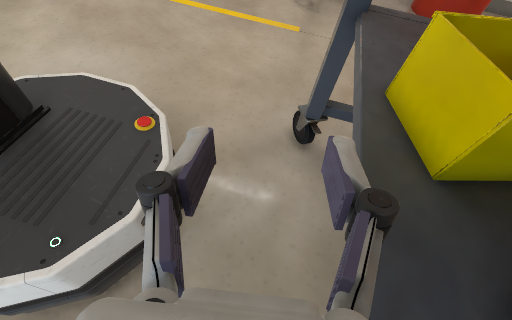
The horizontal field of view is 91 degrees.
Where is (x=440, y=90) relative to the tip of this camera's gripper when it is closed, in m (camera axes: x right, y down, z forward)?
(0.207, -0.081, 0.157)

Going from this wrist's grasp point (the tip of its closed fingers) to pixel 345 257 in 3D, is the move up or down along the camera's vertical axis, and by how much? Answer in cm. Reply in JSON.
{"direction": "down", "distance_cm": 3.0}

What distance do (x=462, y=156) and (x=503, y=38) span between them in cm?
19.8

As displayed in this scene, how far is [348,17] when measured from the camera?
0.589 m

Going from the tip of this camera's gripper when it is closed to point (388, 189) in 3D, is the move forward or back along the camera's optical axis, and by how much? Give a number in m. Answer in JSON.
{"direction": "forward", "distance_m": 0.151}

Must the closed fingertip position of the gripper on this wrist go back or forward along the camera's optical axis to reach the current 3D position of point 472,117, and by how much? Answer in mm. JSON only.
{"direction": "forward", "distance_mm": 119}

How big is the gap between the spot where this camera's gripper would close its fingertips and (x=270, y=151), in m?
0.814

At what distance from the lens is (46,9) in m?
1.348

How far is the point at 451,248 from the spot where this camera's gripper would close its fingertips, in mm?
238

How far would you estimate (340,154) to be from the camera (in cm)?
12.0

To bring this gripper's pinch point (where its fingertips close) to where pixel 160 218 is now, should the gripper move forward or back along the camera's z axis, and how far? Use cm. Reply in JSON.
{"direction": "back", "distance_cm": 4.8}

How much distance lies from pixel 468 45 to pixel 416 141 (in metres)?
0.116

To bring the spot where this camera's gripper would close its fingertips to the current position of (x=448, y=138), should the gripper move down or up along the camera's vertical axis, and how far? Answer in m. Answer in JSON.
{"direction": "up", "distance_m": 0.024}

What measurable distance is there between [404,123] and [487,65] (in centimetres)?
11.7

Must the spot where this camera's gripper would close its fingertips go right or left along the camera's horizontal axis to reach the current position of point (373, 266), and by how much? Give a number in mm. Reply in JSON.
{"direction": "right", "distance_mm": 32}

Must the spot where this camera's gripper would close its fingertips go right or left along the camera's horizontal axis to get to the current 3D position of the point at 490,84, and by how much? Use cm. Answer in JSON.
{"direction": "right", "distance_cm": 21.4}

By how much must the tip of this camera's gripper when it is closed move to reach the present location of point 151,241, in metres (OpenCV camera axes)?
(-0.042, 0.028, -0.048)

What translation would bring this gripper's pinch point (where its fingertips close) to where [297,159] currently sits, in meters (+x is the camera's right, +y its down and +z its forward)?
(0.147, -0.002, 0.804)

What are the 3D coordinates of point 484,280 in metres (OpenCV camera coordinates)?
(0.213, 0.112, 0.237)

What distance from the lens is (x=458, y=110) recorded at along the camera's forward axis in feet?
0.889
